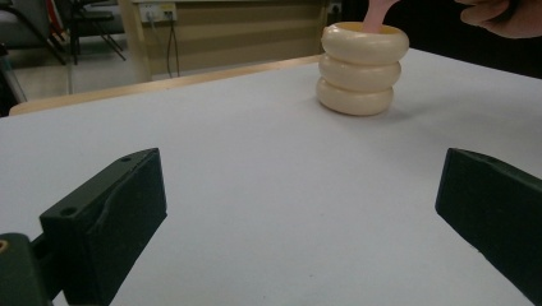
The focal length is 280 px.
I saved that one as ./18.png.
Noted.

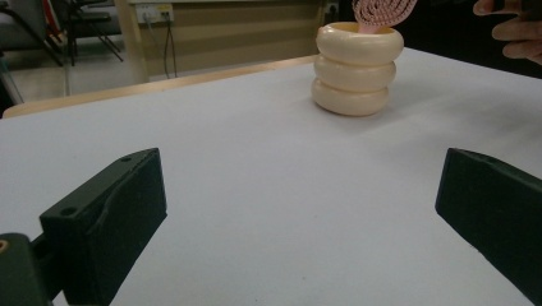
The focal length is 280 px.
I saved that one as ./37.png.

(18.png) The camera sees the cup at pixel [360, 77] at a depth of 325 millimetres.
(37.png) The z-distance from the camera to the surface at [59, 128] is 315 millimetres.
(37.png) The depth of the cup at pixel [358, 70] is 323 millimetres.
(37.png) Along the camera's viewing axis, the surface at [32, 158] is 266 millimetres out.
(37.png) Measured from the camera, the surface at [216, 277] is 171 millimetres away.
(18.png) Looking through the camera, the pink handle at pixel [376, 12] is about 331 millimetres away.
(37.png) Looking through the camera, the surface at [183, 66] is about 1562 millimetres away.
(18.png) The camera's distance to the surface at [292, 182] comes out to 248 millimetres.
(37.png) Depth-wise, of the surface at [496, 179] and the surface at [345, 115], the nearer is the surface at [496, 179].
